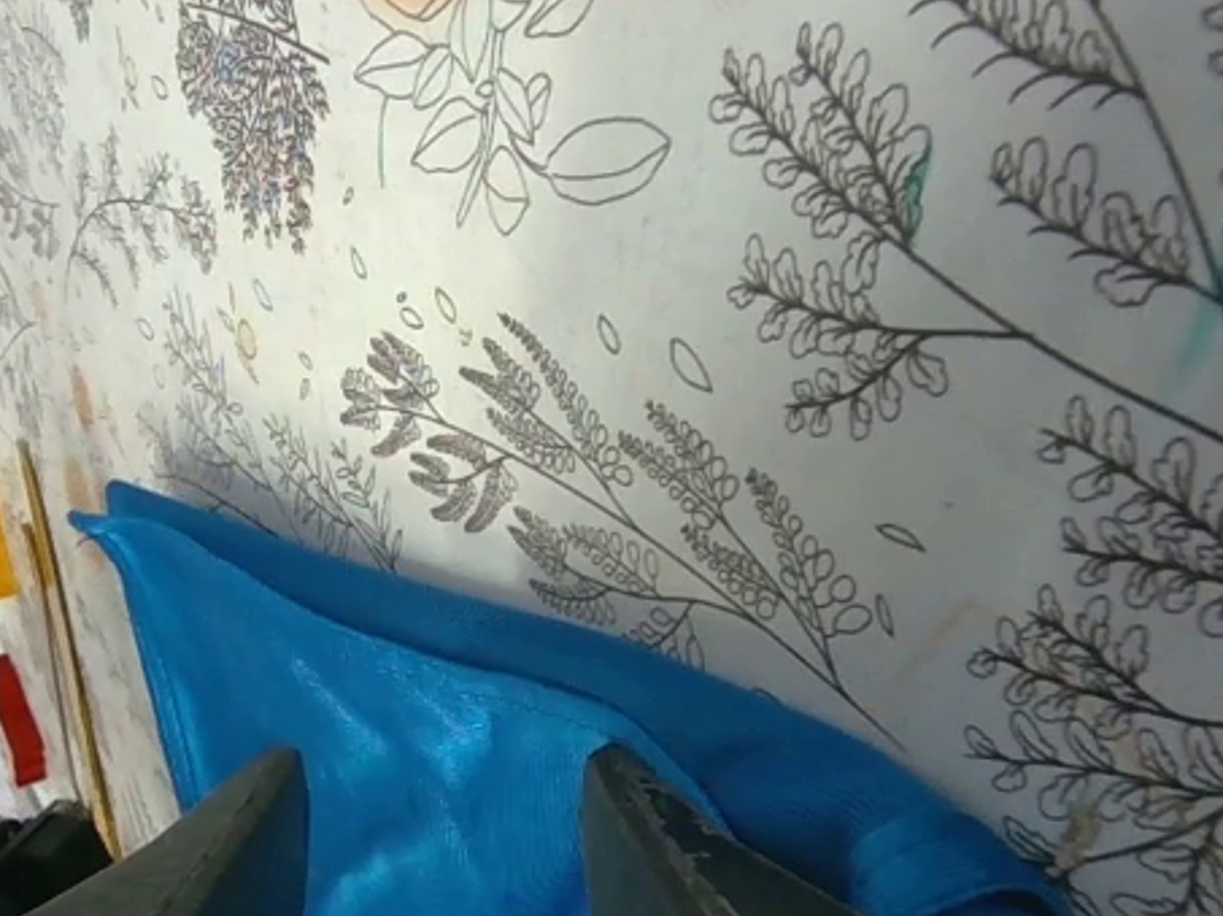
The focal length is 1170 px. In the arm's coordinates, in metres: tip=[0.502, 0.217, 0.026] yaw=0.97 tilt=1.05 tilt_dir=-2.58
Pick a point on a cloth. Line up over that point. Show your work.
Cloth: at (444, 701)
Going straight down, the gripper lands at: (541, 725)
Gap right in the picture ≈ -0.023 m
Gap up in the picture ≈ -0.009 m (measured parallel to the ground, though from here the point appears above the landing spot)
Picture right, in the arm's axes = (cos(yaw), sin(yaw)) = (cos(0.97), sin(0.97)) = (0.565, 0.825)
Picture up, in the arm's axes = (-sin(yaw), cos(yaw)) = (-0.825, 0.565)
Move = gap right × picture right + gap up × picture up = -0.023 × (0.565, 0.825) + (-0.009) × (-0.825, 0.565) = (-0.006, -0.024) m
Target = tip + move = (0.502, 0.217) + (-0.006, -0.024) = (0.496, 0.193) m
Distance to move = √((-0.006)² + (-0.024)²) = 0.025 m
Lined up to begin with (within 0.02 m)? 0.025 ≥ 0.02, so no
